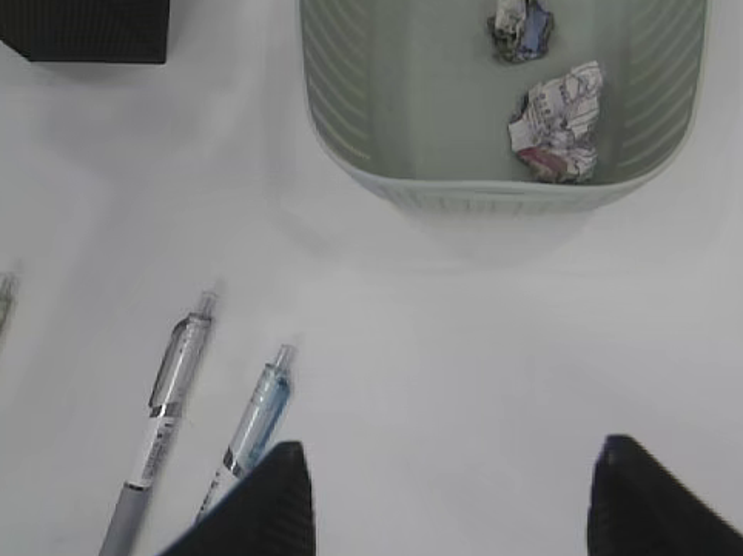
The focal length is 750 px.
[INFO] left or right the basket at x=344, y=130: left
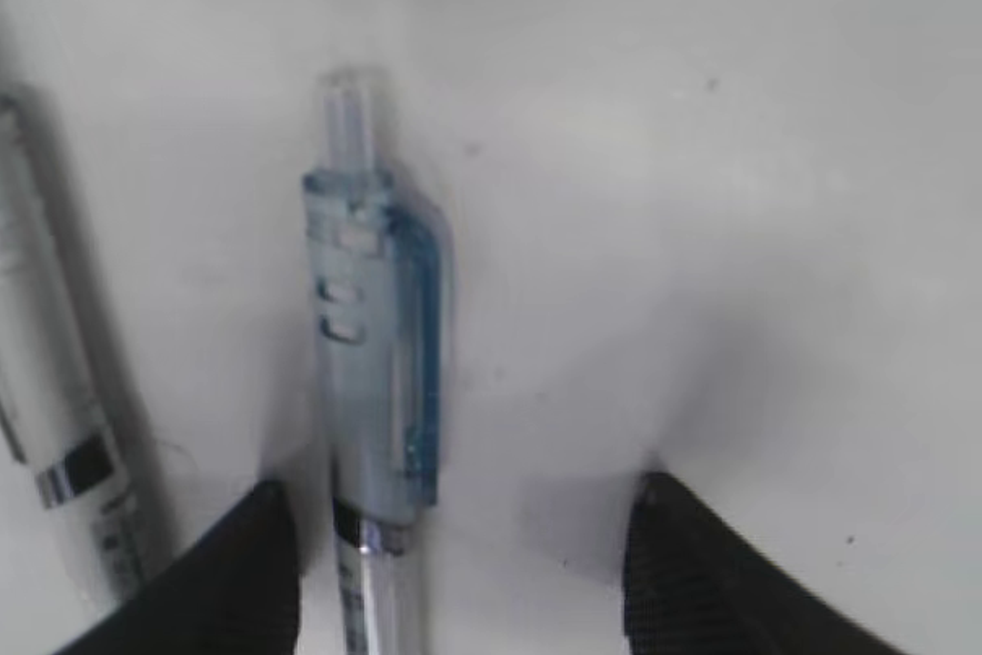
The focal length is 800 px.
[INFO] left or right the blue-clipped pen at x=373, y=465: left
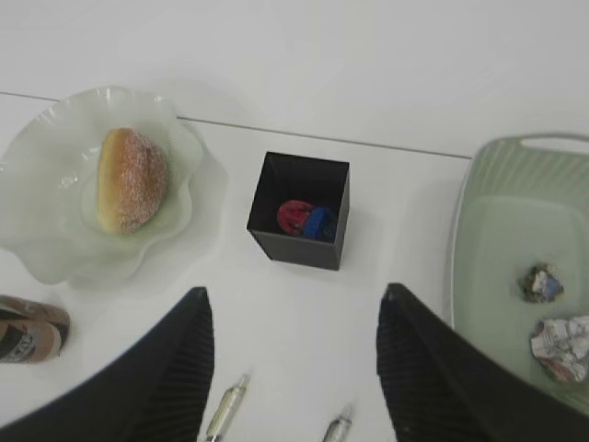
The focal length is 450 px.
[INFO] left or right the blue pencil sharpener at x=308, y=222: right
